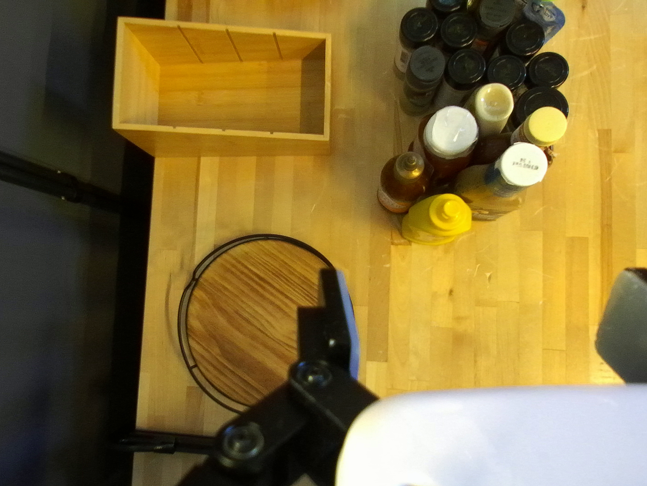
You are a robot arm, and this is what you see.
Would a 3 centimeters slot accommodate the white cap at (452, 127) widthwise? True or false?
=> false
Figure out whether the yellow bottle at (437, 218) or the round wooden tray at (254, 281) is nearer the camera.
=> the yellow bottle
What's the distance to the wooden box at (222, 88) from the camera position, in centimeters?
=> 70.1 centimeters
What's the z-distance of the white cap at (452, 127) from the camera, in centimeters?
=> 51.1 centimeters
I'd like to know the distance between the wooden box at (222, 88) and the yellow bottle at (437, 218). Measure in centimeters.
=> 37.9 centimeters
